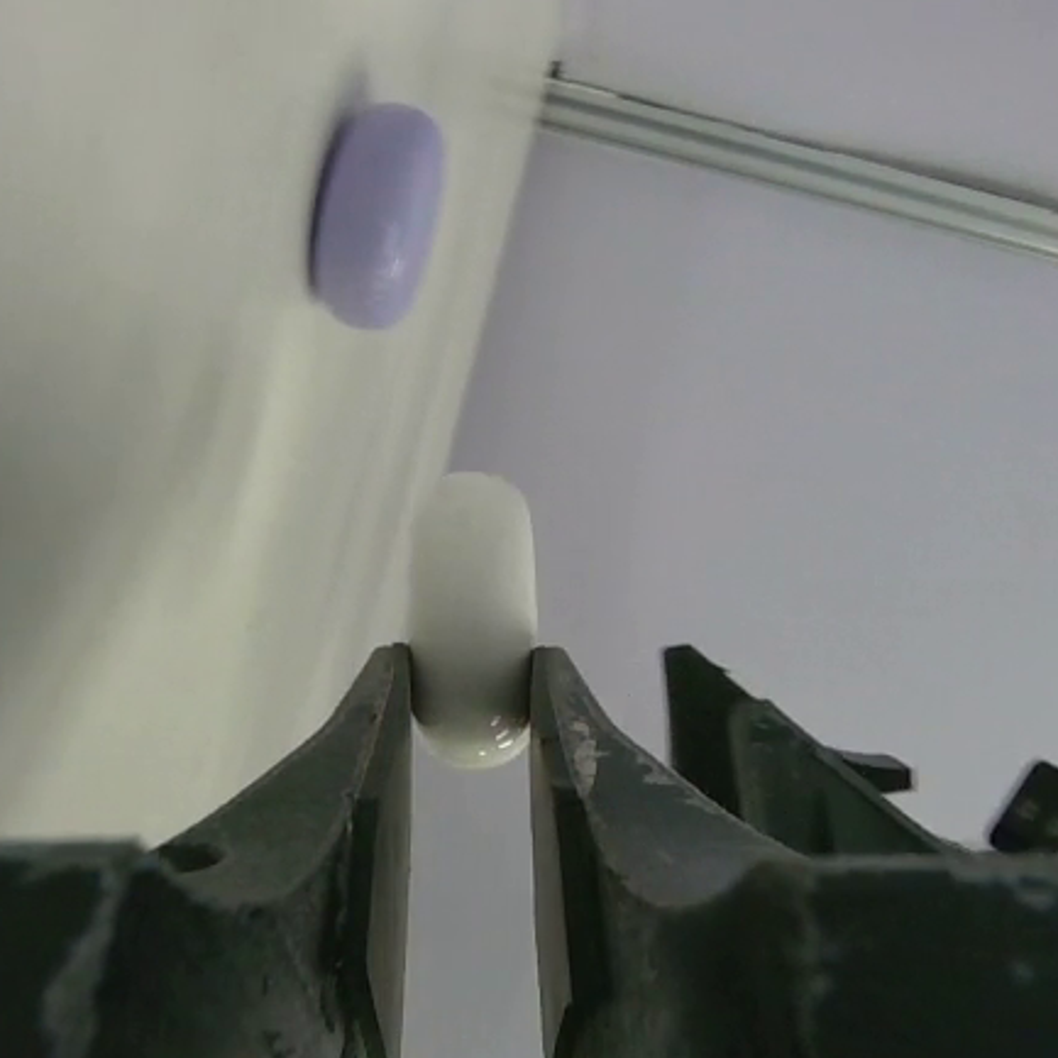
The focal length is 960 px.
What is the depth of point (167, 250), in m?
0.130
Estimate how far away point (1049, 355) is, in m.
0.785
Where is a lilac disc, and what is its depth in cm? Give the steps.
Pixel: (382, 191)
Edge pixels: (349, 322), (403, 107)
Apparent size = √((403 − 349)² + (322 − 107)²) = 222 px
Physical size ≈ 4.6 cm
Distance = focal length × physical size ÷ apparent size = 960 × 4.6 ÷ 222 = 19.9 cm
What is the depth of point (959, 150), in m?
0.722
